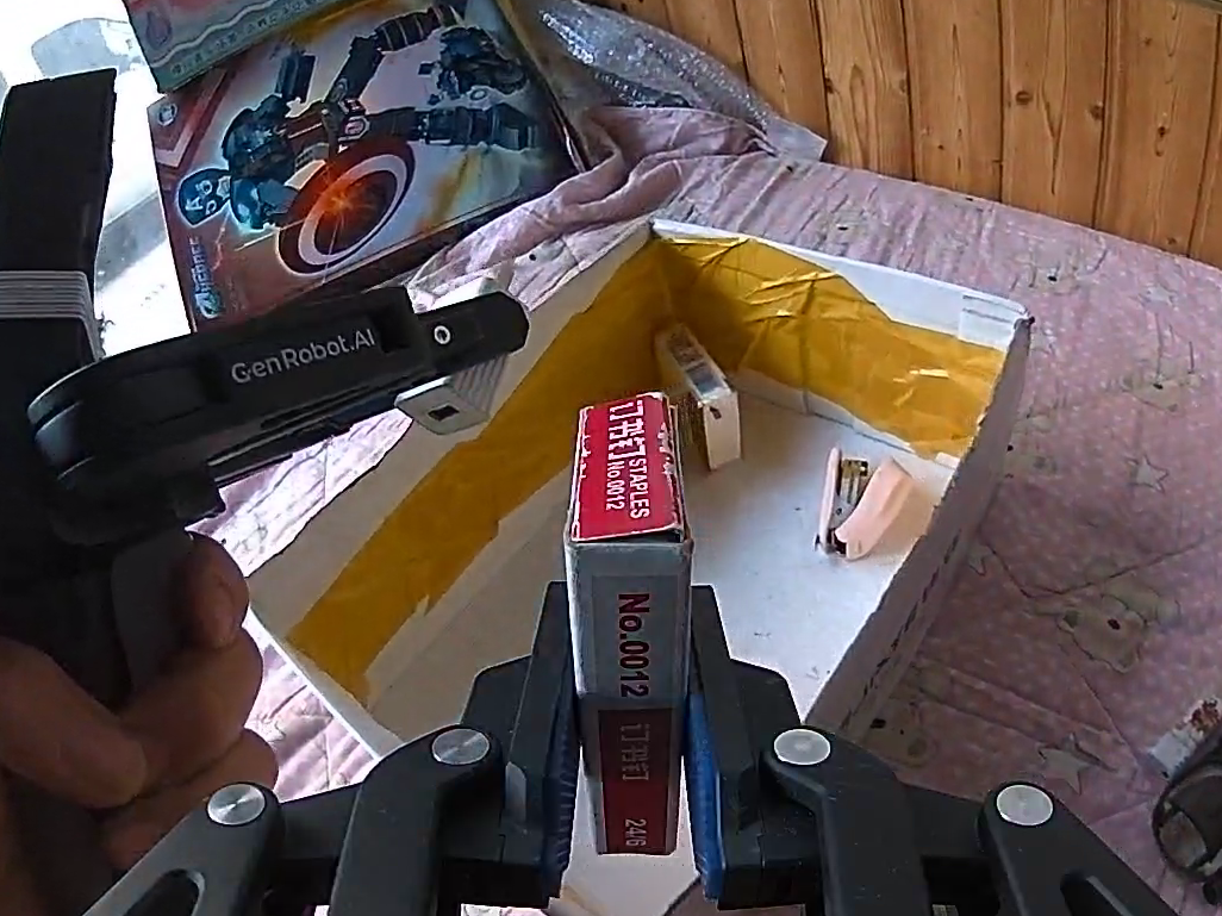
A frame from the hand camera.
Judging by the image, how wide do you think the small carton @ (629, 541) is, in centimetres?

1.4 centimetres

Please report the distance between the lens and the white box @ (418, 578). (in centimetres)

36.3 centimetres

